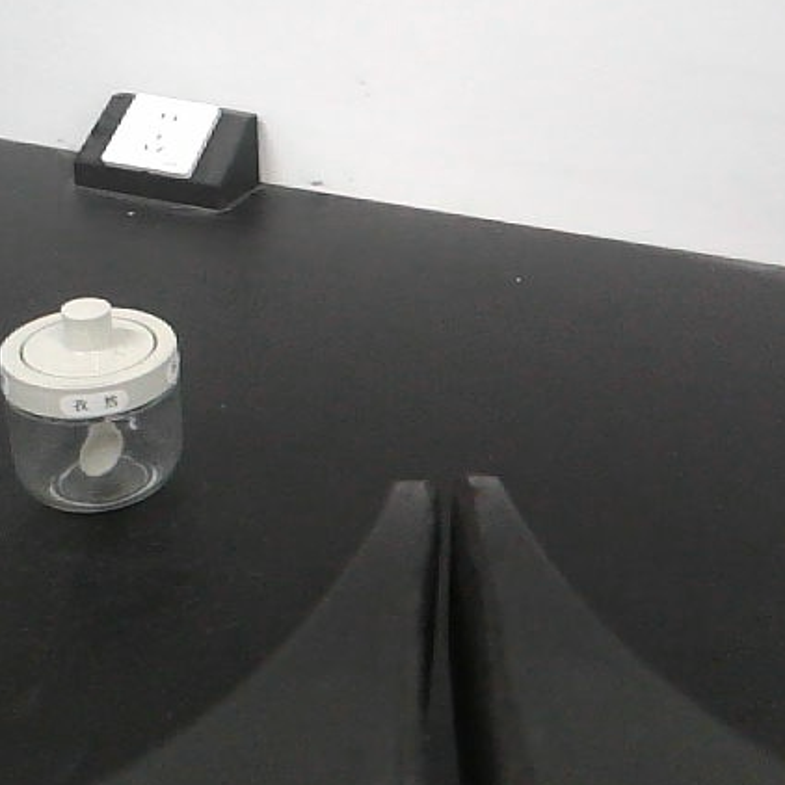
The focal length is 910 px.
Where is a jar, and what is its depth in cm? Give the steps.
Position in the image: (92, 371)
Edges: (81, 298), (105, 510)
Size in the image = √((105 - 81)² + (510 - 298)²) = 213 px
Real size ≈ 10.4 cm
Depth = focal length · real size / size in the image = 910 · 10.4 / 213 = 44.4 cm
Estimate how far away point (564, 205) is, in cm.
84.2
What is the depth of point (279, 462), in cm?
50.1
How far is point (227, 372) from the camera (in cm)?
57.9
